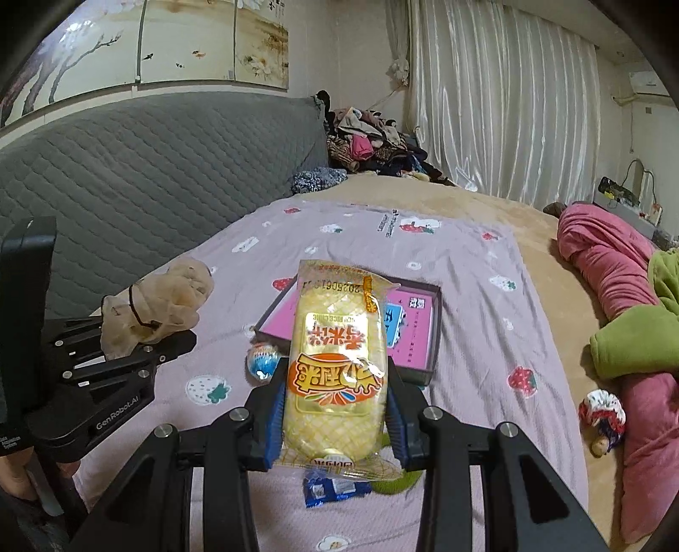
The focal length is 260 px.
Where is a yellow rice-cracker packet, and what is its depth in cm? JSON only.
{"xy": [335, 397], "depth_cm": 9.1}
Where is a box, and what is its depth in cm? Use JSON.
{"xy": [413, 353], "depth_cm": 41.6}
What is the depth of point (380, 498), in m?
0.227
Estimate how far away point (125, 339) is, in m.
0.130
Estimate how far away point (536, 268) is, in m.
0.631
